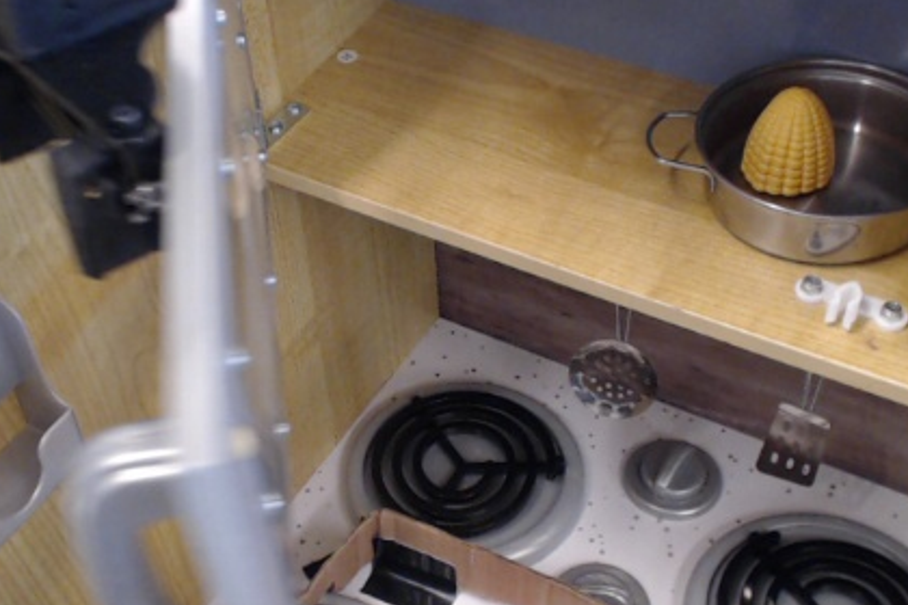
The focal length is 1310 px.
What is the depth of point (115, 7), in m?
0.327
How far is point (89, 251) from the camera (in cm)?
34.6
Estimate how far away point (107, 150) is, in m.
0.320
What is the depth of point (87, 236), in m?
0.340
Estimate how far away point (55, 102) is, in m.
0.338
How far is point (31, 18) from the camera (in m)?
0.314
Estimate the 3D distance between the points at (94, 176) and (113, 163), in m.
0.006
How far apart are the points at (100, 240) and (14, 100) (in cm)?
6.7
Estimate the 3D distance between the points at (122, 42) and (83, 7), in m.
0.012
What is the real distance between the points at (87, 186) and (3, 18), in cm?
4.4
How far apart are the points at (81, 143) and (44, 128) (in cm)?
7.7
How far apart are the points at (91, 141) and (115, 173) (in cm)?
1.0
